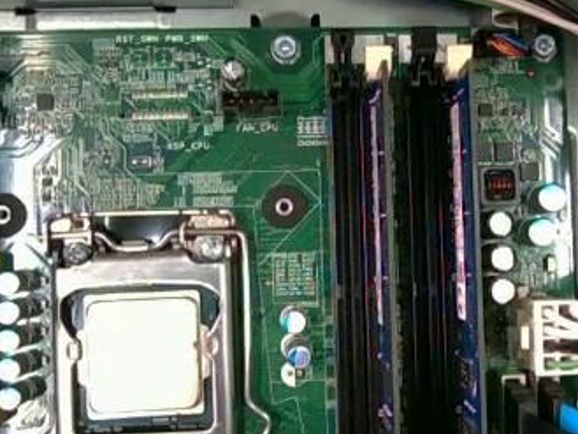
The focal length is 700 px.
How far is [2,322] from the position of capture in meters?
0.187

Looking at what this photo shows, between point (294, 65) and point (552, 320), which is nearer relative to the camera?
point (552, 320)

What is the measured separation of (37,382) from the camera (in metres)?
0.191

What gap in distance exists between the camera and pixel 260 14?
0.206m

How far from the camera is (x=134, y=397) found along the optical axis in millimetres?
187

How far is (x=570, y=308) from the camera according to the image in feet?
0.551

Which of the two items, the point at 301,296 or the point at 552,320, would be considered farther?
the point at 301,296

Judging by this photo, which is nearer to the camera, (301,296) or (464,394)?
(464,394)

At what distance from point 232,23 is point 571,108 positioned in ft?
0.338

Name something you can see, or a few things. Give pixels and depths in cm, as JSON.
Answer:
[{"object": "motherboard", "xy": [155, 113], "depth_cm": 19.6}]

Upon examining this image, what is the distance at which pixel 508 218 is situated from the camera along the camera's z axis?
7.12 inches

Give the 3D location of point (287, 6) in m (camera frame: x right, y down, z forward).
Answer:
(0.000, -0.062, 0.206)

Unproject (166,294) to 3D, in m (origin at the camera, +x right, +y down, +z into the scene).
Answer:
(-0.032, 0.021, 0.189)

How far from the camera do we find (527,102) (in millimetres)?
193

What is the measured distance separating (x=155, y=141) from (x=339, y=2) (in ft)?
0.220

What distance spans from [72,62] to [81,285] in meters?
0.061

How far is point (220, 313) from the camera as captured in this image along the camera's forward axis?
18.8 centimetres

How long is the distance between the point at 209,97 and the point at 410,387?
3.80 inches
